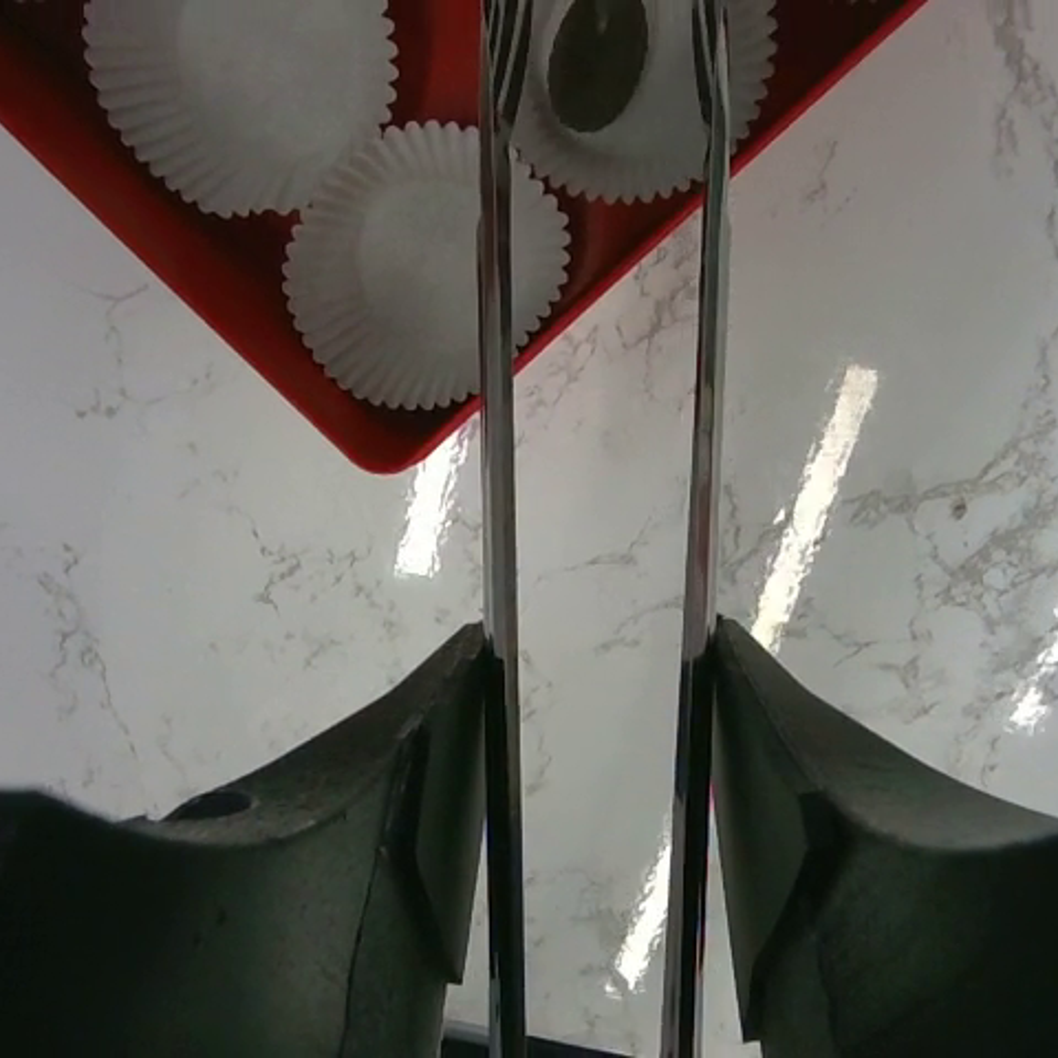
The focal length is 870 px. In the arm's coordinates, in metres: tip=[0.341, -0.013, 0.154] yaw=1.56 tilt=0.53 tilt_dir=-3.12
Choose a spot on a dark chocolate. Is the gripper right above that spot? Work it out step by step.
Dark chocolate: at (600, 56)
Spot straight below the gripper: (611, 438)
Error right in the image: about -0.001 m
Error up in the image: about 0.108 m
Image right, in the arm's axes = (cos(yaw), sin(yaw)) = (cos(1.56), sin(1.56)) = (0.011, 1.000)
Image up, in the arm's axes = (-sin(yaw), cos(yaw)) = (-1.000, 0.011)
Move = error right * image right + error up * image up = -0.001 * (0.011, 1.000) + 0.108 * (-1.000, 0.011) = (-0.108, 0.000) m
Goal = tip + move = (0.341, -0.013) + (-0.108, 0.000) = (0.233, -0.013) m
Length of the move = sqrt((-0.108)^2 + 0.000^2) = 0.108 m
Lined up (within 0.02 m)? 0.108 >= 0.02, so no
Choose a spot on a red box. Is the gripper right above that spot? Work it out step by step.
Red box: at (137, 210)
Spot straight below the gripper: (611, 438)
Error right in the image: about -0.117 m
Error up in the image: about 0.072 m
Image right, in the arm's axes = (cos(yaw), sin(yaw)) = (cos(1.56), sin(1.56)) = (0.011, 1.000)
Image up, in the arm's axes = (-sin(yaw), cos(yaw)) = (-1.000, 0.011)
Move = error right * image right + error up * image up = -0.117 * (0.011, 1.000) + 0.072 * (-1.000, 0.011) = (-0.073, -0.116) m
Goal = tip + move = (0.341, -0.013) + (-0.073, -0.116) = (0.268, -0.129) m
Length of the move = sqrt((-0.073)^2 + (-0.116)^2) = 0.137 m
Lined up (within 0.02 m)? 0.137 >= 0.02, so no
